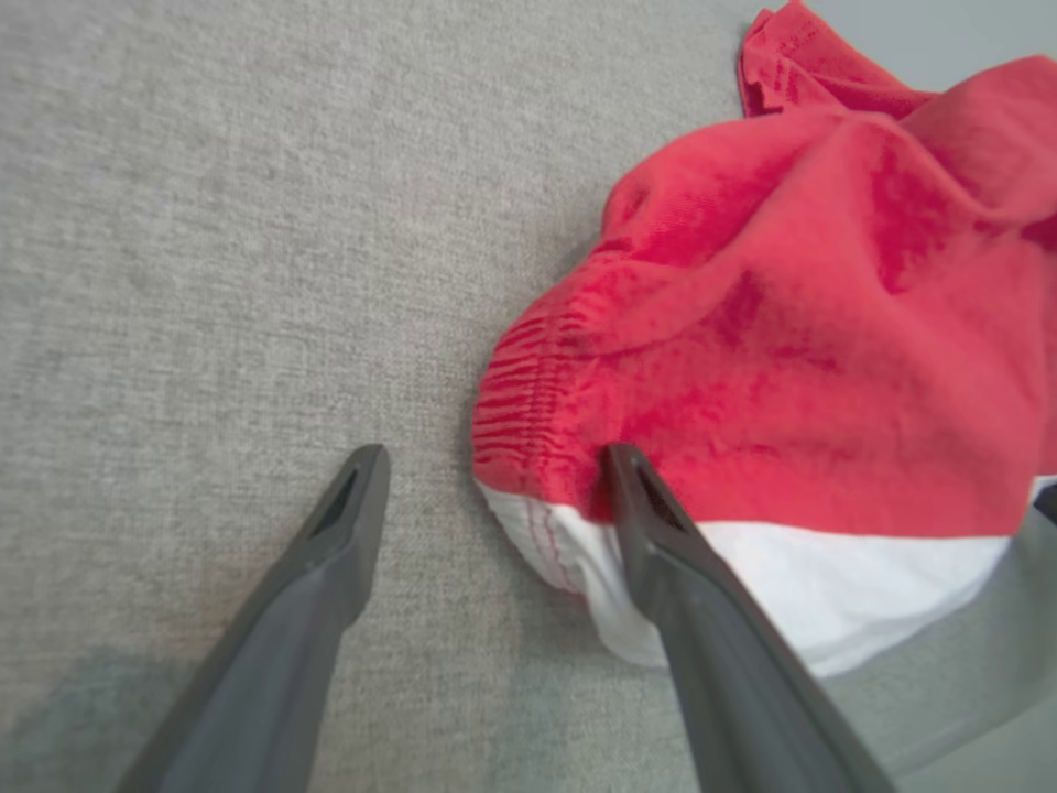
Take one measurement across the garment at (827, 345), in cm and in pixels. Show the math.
Physical span ~ 11.5 cm
Edges: (626, 176), (1024, 511)
Apparent span = sqrt((1024 - 626)**2 + (511 - 176)**2) = 520 px
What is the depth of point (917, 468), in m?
0.108
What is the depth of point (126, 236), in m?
0.089
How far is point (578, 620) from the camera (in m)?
0.115
